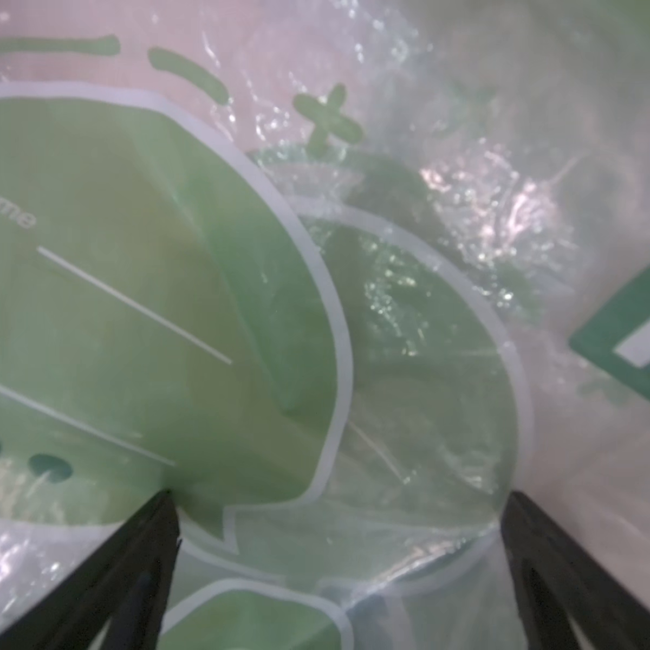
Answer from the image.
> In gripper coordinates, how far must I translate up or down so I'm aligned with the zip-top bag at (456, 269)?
Up 0.056 m.
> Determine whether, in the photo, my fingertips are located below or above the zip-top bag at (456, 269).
Below.
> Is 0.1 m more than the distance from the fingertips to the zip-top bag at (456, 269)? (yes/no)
Yes.
